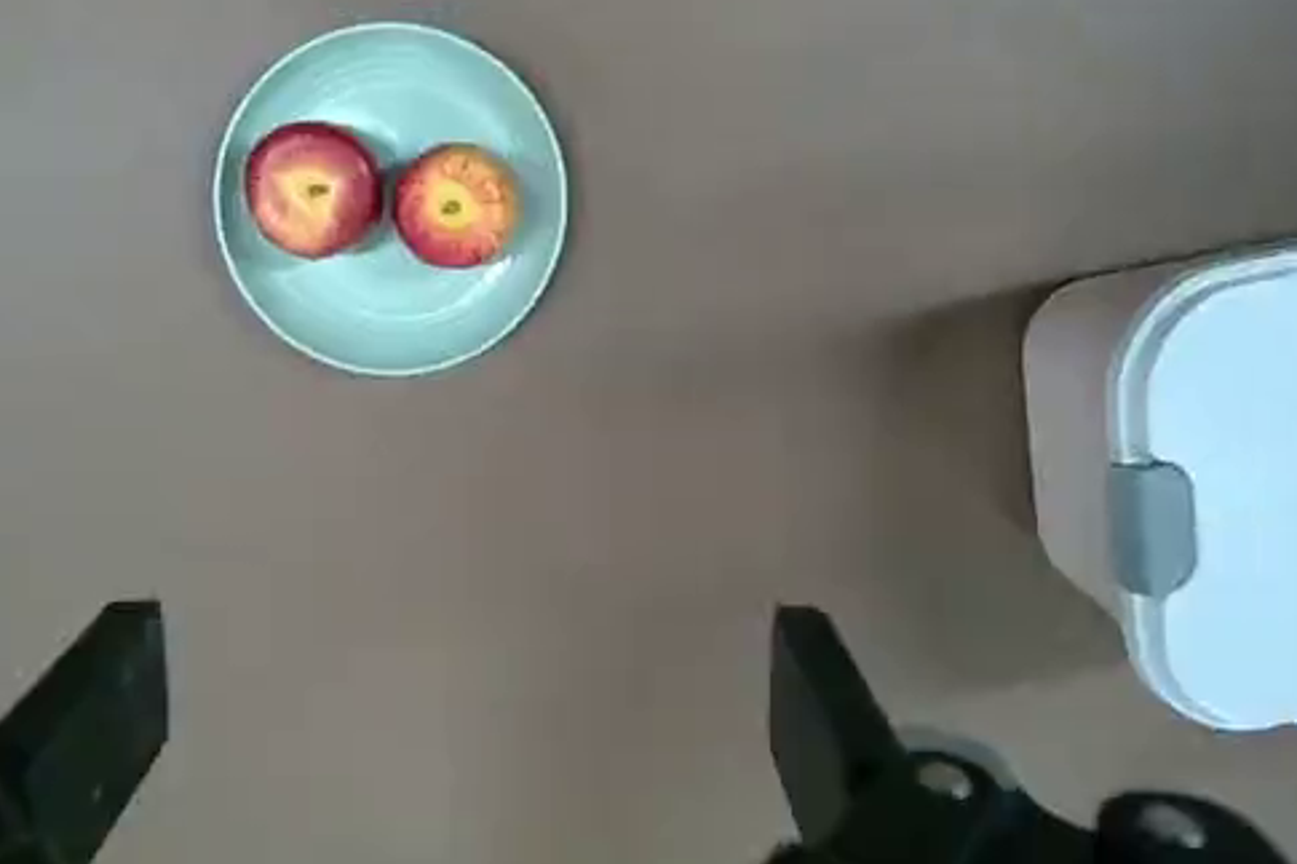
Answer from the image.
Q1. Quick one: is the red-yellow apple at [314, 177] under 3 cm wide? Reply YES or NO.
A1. NO.

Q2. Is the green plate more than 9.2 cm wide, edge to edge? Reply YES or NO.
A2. YES.

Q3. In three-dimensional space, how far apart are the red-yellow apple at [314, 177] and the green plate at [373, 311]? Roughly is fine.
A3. ~10 cm.

